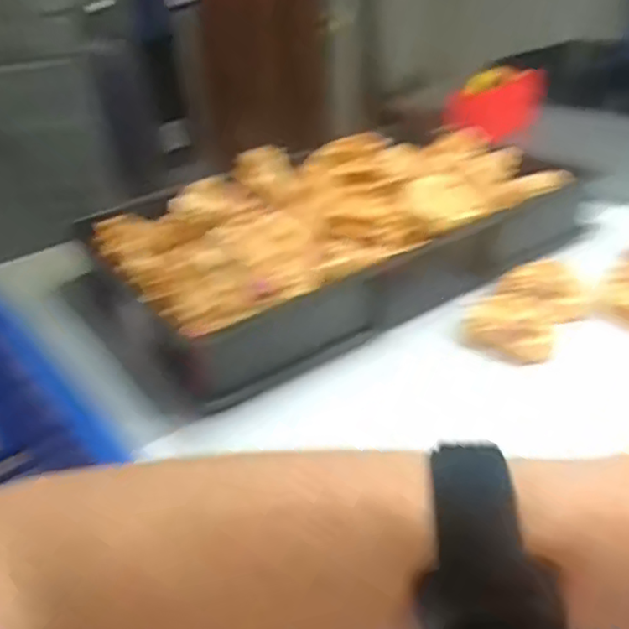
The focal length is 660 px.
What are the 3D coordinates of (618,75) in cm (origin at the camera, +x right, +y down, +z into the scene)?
(89.3, -70.4, 193.9)

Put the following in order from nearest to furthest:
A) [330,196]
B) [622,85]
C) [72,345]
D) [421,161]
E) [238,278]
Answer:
[238,278] → [330,196] → [421,161] → [72,345] → [622,85]

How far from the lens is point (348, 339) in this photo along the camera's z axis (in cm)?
68.0

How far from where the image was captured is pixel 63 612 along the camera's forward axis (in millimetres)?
174

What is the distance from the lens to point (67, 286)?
0.878 meters

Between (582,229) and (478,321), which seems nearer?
(478,321)

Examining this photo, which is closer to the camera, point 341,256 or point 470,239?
point 341,256

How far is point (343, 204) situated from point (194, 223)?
167mm

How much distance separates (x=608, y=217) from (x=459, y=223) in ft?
0.993

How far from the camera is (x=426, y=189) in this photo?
713 millimetres

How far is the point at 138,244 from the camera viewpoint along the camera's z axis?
2.311 feet

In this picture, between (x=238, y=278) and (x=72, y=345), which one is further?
(x=72, y=345)

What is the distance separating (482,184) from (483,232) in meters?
0.081

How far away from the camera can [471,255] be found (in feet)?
2.515

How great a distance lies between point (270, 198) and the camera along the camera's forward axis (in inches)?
29.52

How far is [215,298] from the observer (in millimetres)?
622

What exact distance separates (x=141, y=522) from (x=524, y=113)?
1.255 m

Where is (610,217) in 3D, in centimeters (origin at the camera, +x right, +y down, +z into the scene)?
(40.2, -13.2, 89.8)

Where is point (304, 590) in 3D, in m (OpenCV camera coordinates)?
(-0.003, 0.077, 0.184)

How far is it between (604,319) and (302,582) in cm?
57.9

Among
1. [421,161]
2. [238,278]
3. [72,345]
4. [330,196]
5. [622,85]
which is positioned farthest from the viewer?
[622,85]

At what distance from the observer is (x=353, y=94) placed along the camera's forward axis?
3.663 ft

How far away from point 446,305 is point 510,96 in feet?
2.272
